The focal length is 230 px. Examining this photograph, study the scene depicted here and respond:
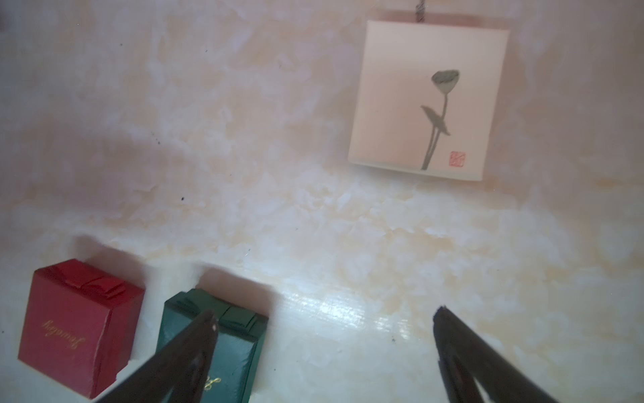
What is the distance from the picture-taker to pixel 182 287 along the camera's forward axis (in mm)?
220

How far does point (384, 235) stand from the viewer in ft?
0.629

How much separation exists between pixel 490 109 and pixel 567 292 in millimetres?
151

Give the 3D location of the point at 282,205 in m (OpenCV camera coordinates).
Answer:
(-0.036, 0.009, 0.202)

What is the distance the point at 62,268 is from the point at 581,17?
0.465 meters

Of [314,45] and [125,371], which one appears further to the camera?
[125,371]

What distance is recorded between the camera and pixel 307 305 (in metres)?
0.204

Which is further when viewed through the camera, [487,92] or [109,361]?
[109,361]

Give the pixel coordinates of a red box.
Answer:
(78, 324)

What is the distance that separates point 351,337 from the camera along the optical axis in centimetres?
20.0

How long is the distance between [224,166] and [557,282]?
290mm

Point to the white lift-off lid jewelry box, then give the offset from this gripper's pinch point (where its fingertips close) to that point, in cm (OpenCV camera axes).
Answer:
(426, 100), offset (6.9, -10.9, 5.6)

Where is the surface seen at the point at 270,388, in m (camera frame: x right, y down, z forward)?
(-0.050, 0.170, 0.213)

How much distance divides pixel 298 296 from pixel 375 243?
83 mm

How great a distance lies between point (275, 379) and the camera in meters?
0.212

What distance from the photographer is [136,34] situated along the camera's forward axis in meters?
0.212

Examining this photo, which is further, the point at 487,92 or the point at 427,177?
the point at 427,177

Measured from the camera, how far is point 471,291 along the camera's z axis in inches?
7.27

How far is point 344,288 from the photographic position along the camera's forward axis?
0.198 metres
